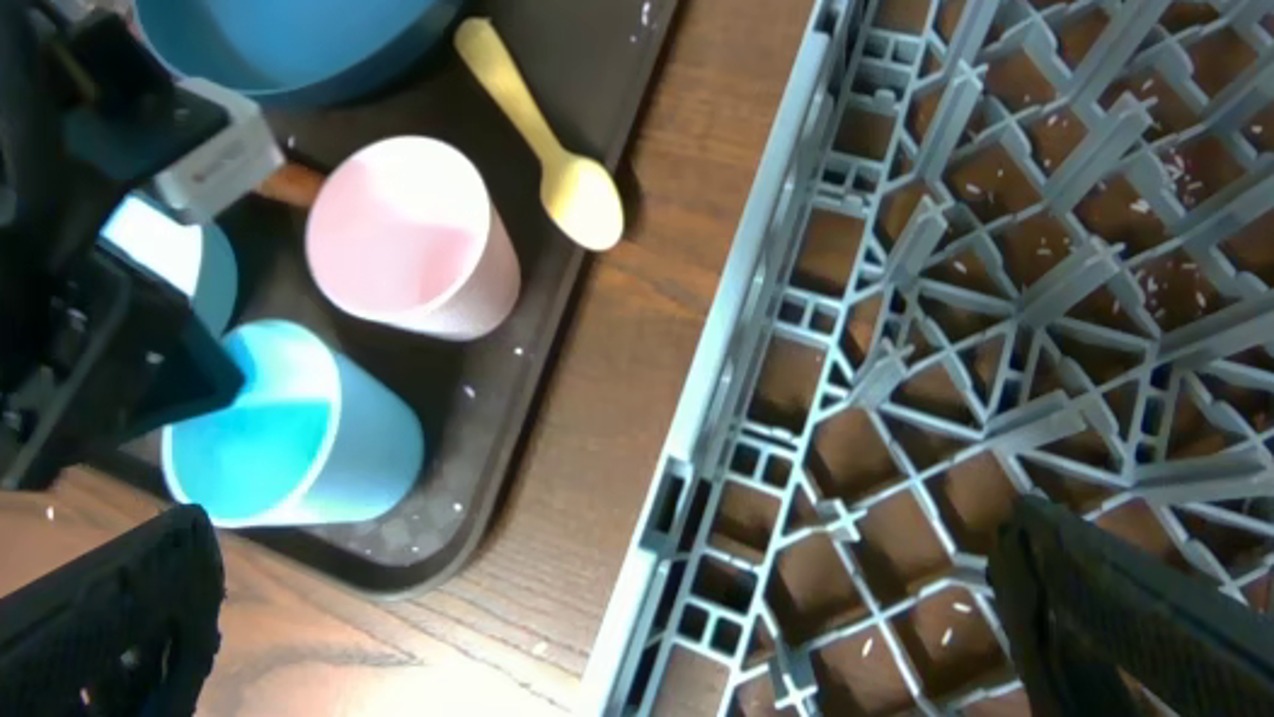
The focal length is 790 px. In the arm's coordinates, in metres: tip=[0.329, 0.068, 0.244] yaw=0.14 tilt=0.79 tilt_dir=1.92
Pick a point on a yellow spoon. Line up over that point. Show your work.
Yellow spoon: at (580, 192)
Where the gripper would land: (712, 565)
Offset right in the image ≈ -0.054 m
Offset up in the image ≈ 0.163 m
Image right, in the arm's axes = (cos(yaw), sin(yaw)) = (cos(0.14), sin(0.14)) = (0.990, 0.140)
Image up, in the arm's axes = (-sin(yaw), cos(yaw)) = (-0.140, 0.990)
Move = offset right · image right + offset up · image up = -0.054 · (0.990, 0.140) + 0.163 · (-0.140, 0.990) = (-0.076, 0.154) m
Target = tip + move = (0.329, 0.068) + (-0.076, 0.154) = (0.253, 0.222) m
Length of the move = √((-0.076)² + 0.154²) = 0.172 m
Lined up already (within 0.02 m)? 0.172 ≥ 0.02, so no
